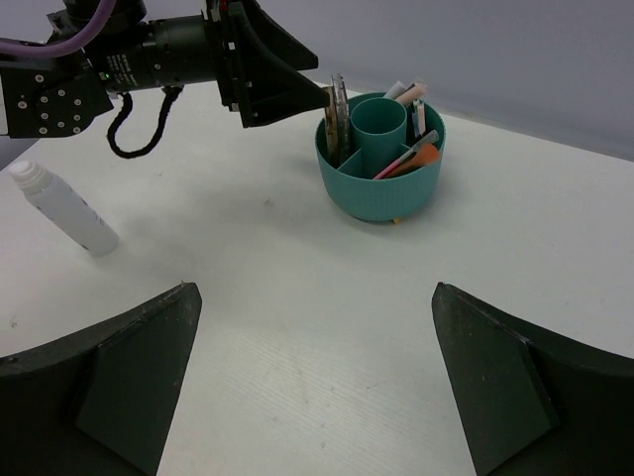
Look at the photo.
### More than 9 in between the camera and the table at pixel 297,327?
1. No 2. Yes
2

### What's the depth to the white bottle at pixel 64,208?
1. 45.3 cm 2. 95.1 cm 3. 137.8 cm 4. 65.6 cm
1

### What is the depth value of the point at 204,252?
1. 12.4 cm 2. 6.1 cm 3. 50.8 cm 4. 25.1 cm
3

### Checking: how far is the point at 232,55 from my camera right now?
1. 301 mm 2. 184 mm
1

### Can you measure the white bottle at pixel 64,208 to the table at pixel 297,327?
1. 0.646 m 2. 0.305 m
2

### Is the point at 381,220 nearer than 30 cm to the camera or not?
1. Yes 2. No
2

